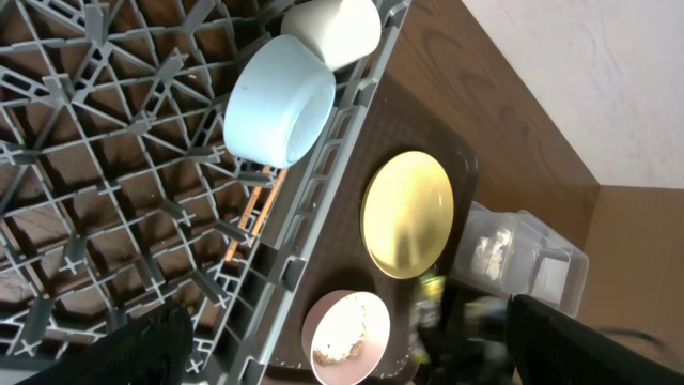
compared to the yellow plate seen at x=407, y=208, is the light blue bowl seen at x=279, y=107 closer to or farther from the camera? closer
Imagine someone sliding the light blue bowl seen at x=279, y=107 over to the yellow plate seen at x=407, y=208. Right or left, in the image? right
For the yellow plate seen at x=407, y=208 to reach the light blue bowl seen at x=279, y=107, which vertical direction in the image does it need to move? up
